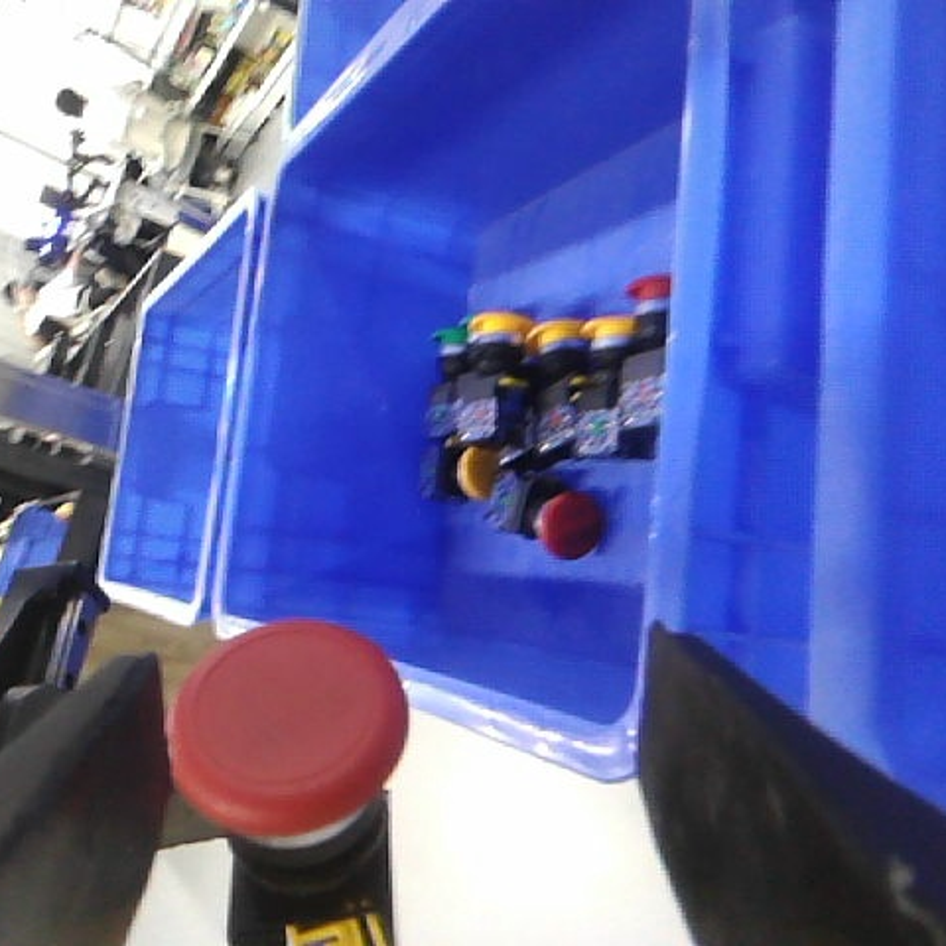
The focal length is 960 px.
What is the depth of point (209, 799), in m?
0.128
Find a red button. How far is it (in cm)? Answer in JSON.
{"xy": [290, 718], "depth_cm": 13.6}
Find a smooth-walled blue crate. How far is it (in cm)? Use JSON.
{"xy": [176, 438], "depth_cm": 106.0}
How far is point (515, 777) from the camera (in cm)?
55.6
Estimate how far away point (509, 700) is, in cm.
30.8
